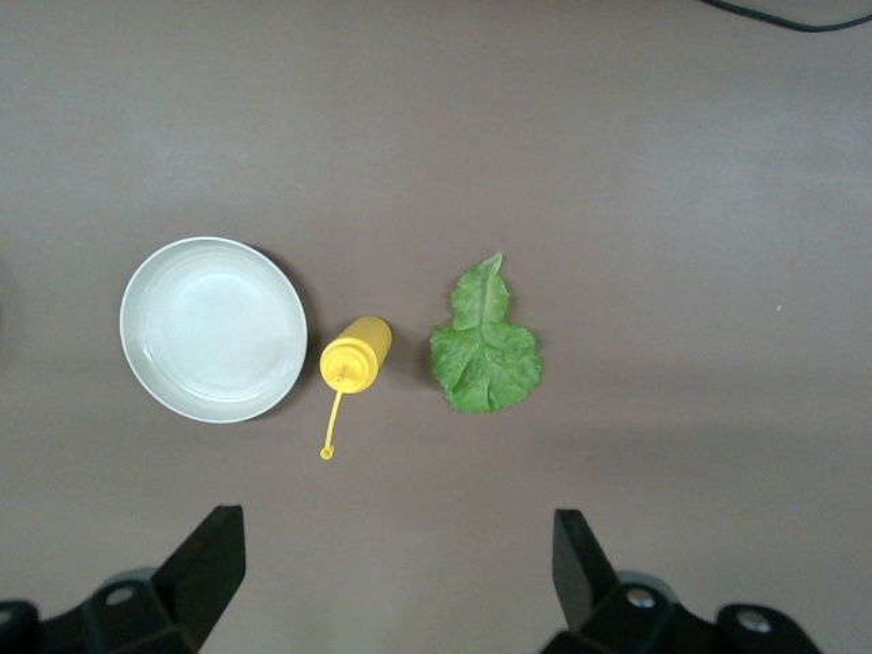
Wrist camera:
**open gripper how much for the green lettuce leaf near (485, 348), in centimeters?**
Around 9.7 cm across.

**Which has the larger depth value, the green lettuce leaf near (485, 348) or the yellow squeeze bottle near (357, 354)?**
My answer is the green lettuce leaf.

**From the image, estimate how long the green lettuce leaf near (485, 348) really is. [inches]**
Approximately 5.5 in.

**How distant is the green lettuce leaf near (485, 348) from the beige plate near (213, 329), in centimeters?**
Just about 29.5 cm.

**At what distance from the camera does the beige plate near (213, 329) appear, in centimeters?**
57.1 cm, roughly.

